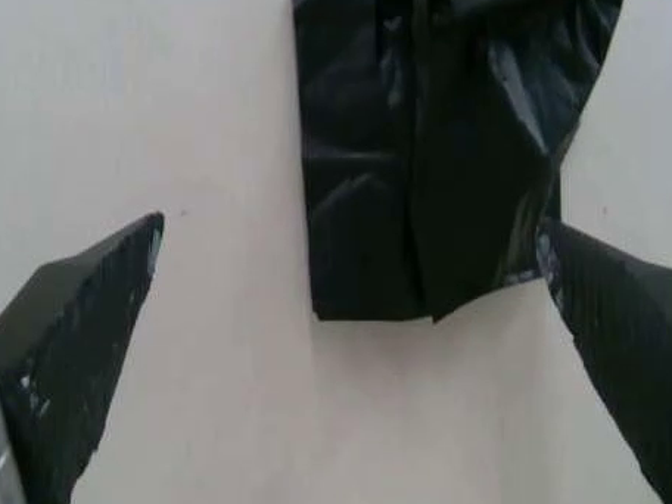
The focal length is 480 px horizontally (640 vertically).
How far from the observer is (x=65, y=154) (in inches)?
16.33

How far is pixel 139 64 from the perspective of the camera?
41.7 centimetres

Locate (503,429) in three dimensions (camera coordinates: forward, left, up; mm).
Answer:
(606, -205, -164)

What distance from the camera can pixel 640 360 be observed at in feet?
0.30

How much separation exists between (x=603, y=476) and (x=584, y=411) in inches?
3.38

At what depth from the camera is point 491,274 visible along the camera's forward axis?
0.49 meters

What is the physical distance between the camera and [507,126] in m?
0.45

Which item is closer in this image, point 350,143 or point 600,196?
point 350,143

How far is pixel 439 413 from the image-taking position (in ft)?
1.90

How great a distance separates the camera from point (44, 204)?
1.369 ft

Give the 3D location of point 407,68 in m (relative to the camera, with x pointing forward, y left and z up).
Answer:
(0.428, -0.063, 0.123)

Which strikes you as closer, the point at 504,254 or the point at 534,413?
the point at 504,254

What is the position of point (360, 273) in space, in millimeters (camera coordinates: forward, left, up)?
(474, -23, -16)

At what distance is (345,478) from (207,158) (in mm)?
315

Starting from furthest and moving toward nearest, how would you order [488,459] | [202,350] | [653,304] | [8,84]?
[488,459] > [202,350] > [8,84] > [653,304]

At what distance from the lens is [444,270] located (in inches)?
18.65

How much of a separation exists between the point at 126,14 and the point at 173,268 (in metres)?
0.18

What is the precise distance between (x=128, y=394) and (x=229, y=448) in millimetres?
114

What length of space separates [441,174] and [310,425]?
25.0 centimetres

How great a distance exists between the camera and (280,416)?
52.2 cm

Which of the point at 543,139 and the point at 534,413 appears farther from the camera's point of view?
the point at 534,413

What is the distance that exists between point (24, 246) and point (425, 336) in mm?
417

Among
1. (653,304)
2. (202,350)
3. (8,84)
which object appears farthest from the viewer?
(202,350)
